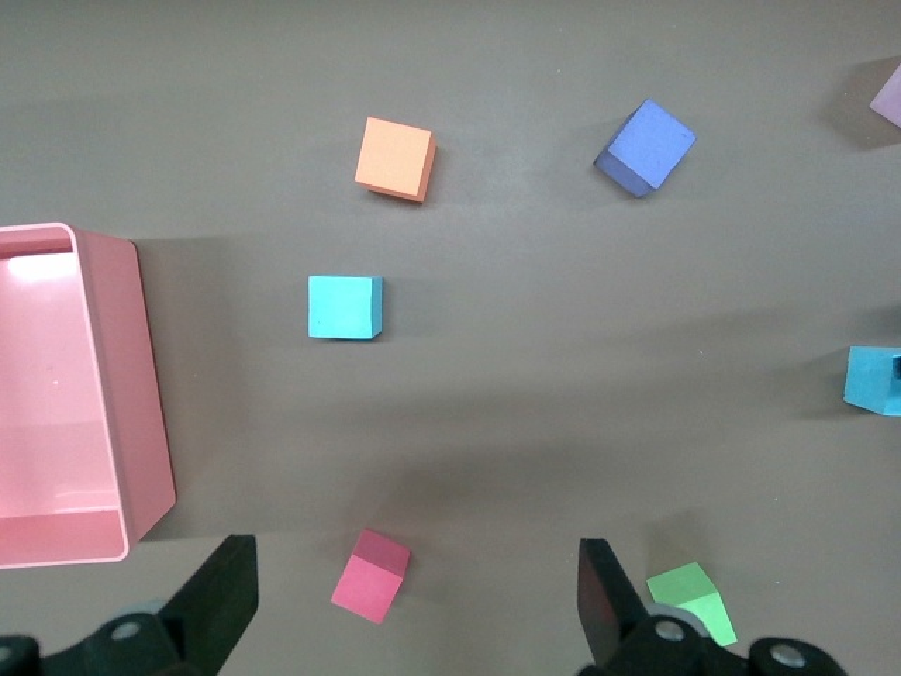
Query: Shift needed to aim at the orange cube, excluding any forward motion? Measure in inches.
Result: 1.6 to the left, 8.3 up
